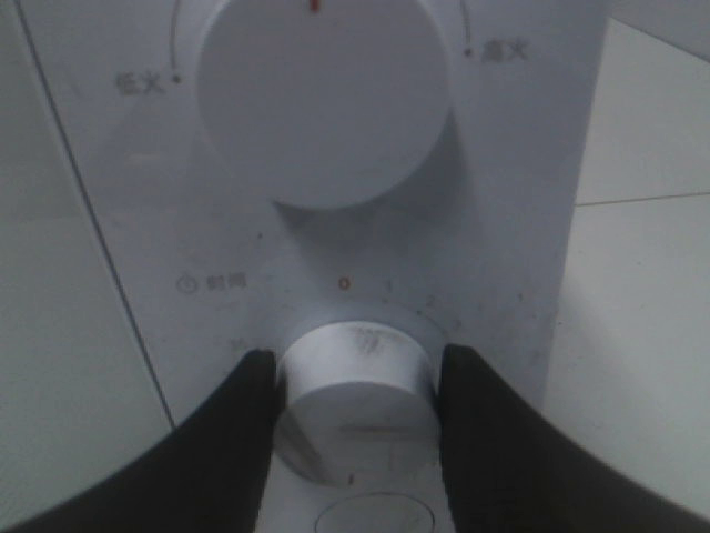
To center the larger power knob at (x=322, y=96) on the tool axis, the gripper moves 0.5 cm left and 6.4 cm up.
